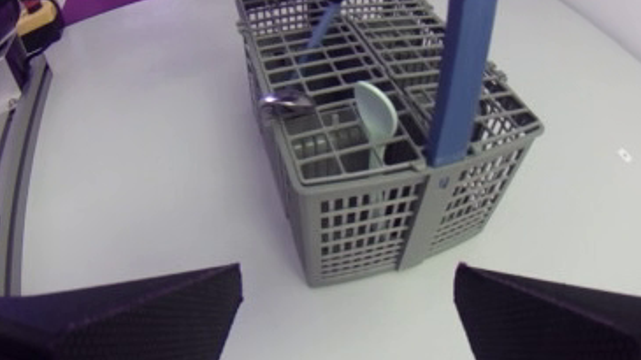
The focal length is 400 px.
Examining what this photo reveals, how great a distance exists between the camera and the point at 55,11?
510 mm

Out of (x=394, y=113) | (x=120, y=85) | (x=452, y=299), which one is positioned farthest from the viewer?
(x=120, y=85)

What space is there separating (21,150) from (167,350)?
0.394 meters

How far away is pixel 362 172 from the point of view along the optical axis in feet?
0.601

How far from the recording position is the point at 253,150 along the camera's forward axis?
35.9 cm

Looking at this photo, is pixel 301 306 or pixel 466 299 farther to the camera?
pixel 301 306

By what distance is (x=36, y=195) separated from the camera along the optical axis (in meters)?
0.326

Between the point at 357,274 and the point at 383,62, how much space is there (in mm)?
142

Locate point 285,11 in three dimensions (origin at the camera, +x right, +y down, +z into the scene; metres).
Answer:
(-0.030, -0.136, 0.303)

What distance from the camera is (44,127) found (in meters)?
0.390

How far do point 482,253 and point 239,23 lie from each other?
0.256m

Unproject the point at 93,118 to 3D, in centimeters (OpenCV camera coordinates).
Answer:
(-25.6, -6.7, 39.4)

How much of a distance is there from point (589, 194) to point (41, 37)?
775 millimetres

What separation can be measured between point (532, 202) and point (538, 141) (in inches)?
3.40

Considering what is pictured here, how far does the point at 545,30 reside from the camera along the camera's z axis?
0.526 m

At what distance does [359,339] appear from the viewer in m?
0.249

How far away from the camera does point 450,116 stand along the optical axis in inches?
6.48

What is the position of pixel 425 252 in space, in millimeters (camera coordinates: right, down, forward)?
(71, 49, 261)

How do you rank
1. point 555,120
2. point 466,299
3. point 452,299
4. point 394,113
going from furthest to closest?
1. point 555,120
2. point 452,299
3. point 394,113
4. point 466,299

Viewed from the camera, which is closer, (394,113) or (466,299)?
(466,299)

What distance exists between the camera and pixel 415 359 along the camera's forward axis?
0.783ft

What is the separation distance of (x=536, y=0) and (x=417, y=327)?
2.115ft
